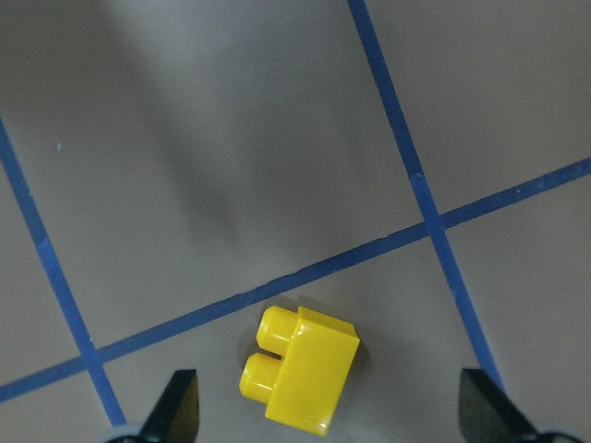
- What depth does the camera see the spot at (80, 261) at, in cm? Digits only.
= 27.3
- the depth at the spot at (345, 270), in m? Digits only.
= 0.275
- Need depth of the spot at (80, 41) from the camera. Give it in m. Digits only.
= 0.264
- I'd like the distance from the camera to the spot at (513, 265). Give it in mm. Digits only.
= 277
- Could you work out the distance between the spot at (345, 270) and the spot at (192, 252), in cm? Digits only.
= 9.9
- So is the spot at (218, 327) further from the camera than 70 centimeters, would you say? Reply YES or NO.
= NO
